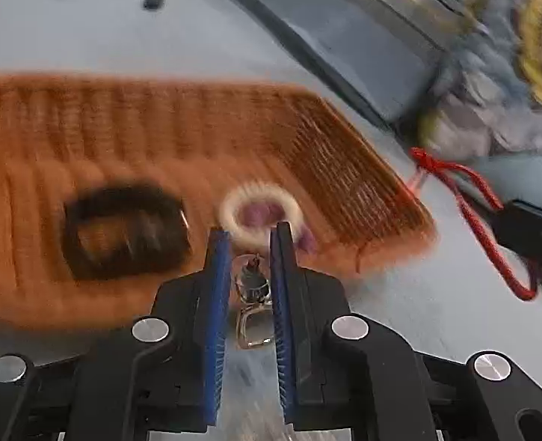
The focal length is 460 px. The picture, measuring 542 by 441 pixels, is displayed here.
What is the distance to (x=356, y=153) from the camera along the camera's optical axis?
35.6 cm

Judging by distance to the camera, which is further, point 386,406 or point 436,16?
point 436,16

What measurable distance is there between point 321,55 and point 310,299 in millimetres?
634

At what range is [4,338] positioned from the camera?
0.209 m

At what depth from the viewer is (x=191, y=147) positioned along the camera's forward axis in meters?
0.358

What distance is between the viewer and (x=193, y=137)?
35.6 centimetres

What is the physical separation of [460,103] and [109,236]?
16.76 inches

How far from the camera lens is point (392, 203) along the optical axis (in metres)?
0.327

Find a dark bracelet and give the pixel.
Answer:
(122, 230)

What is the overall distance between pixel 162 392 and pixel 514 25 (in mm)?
523

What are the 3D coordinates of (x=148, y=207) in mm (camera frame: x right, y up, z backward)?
(-67, 6, -246)

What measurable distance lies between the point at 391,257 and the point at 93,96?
22.8 centimetres

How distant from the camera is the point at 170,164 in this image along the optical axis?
0.346 m

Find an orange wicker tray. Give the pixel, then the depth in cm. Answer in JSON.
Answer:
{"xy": [13, 156], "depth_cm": 28.6}

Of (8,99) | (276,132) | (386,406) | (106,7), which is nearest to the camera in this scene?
(386,406)

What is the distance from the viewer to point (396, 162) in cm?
53.3

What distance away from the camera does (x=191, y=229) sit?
29.5 cm

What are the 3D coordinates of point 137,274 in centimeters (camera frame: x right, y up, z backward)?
(-6.6, -2.9, -22.4)

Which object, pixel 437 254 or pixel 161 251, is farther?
pixel 437 254
